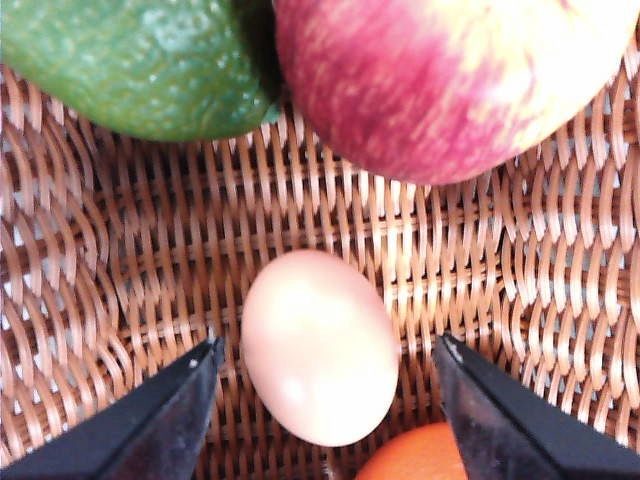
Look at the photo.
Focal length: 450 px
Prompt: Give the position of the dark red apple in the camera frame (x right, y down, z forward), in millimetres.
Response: 15, -24, 75

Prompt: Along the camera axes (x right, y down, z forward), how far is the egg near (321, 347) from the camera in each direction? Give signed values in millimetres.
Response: -3, 27, 114

